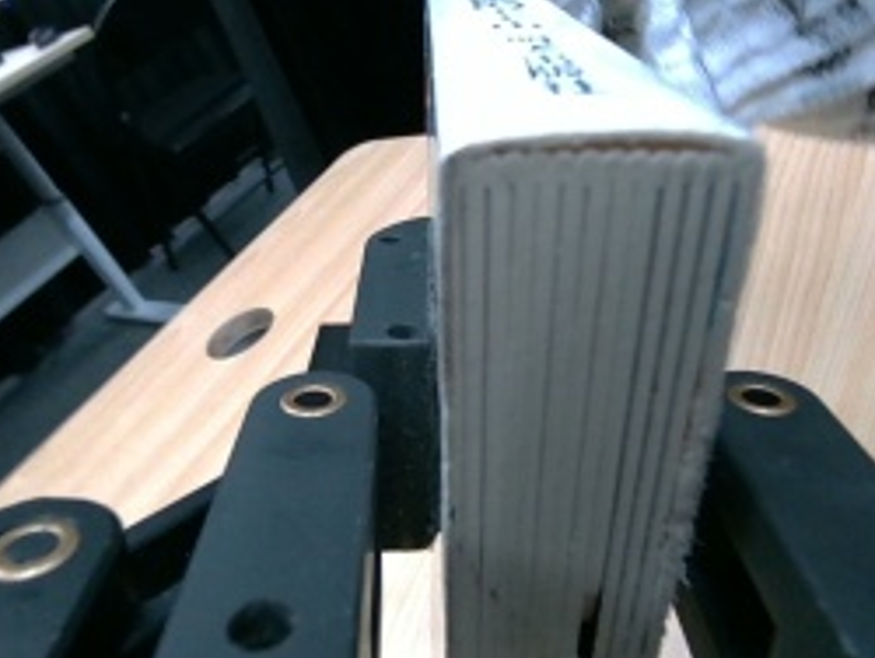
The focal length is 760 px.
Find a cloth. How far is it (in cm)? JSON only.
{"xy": [824, 29], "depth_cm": 17.0}
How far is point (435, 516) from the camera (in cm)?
8.6
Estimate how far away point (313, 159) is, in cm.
159.5
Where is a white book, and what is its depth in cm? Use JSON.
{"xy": [596, 173], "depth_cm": 5.2}
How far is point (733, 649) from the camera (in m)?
0.070
